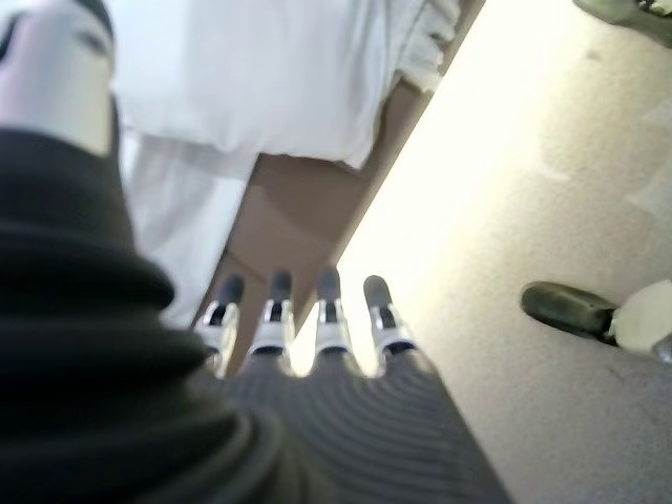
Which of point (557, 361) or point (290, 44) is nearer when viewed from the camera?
point (290, 44)

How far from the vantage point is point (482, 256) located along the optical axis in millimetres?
503

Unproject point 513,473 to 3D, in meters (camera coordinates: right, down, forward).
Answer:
(0.280, 0.334, 0.466)

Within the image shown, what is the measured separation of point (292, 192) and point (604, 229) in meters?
0.41

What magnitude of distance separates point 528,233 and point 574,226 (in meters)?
0.05

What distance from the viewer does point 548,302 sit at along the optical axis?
447 millimetres

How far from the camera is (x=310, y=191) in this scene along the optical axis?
0.45 m

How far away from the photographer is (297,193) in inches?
17.76

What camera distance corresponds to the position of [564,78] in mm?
475

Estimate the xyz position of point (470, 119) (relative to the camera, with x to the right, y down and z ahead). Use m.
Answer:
(0.248, -0.176, 0.521)

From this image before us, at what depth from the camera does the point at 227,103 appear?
351mm

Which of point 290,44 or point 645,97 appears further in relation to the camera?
point 645,97

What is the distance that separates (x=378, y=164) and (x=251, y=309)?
0.27m

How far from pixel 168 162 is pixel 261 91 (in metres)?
0.16

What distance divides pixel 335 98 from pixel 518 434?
1.671 ft

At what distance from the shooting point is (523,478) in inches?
18.15

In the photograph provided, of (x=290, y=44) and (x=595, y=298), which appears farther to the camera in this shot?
(x=595, y=298)

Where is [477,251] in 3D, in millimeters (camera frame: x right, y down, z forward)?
(252, 30, 506)

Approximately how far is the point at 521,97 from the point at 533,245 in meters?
0.22

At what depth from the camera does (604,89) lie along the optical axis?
45.3 centimetres

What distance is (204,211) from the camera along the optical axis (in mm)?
457
